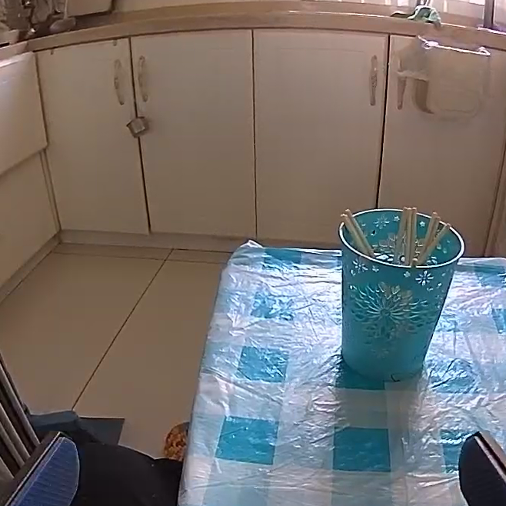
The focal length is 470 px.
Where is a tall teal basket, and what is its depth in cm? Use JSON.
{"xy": [391, 304], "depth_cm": 44.4}
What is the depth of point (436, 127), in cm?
119.5
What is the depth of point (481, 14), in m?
1.41
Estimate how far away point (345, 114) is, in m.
1.23
